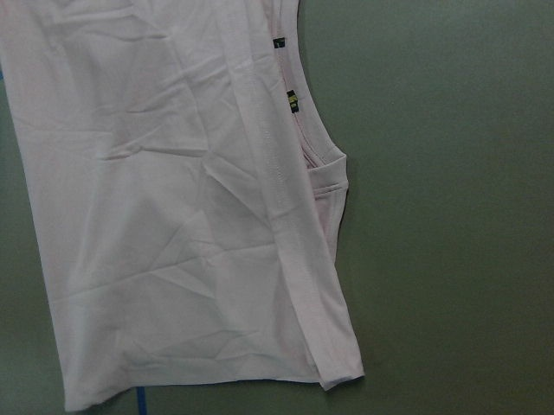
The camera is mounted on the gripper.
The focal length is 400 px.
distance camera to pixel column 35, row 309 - 0.44 metres
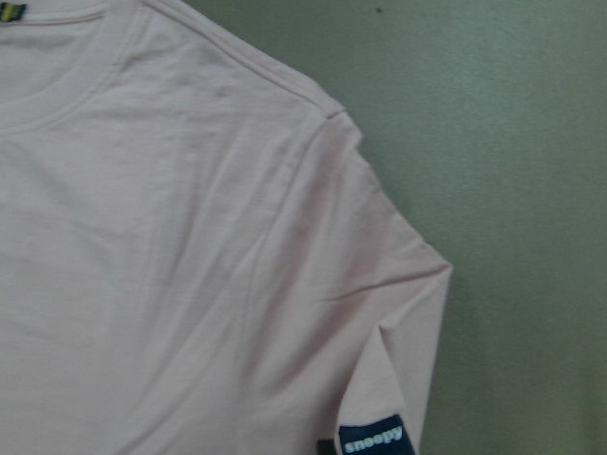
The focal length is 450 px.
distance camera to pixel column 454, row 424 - 0.20 metres
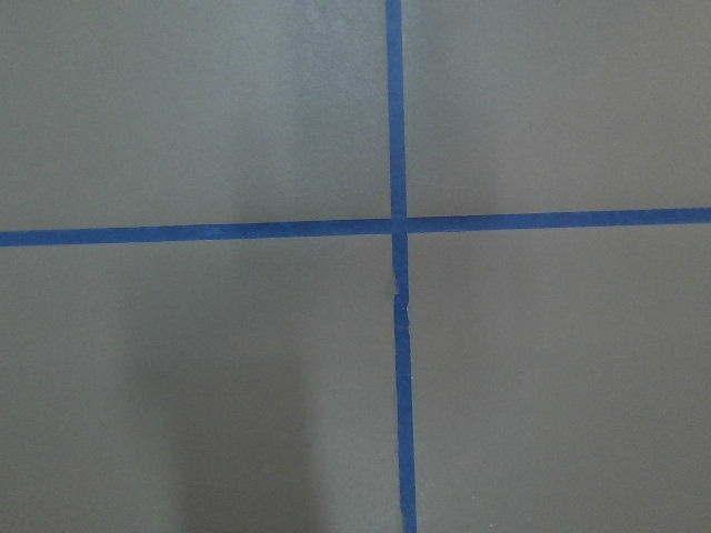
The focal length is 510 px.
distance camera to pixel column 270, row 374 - 0.33 metres
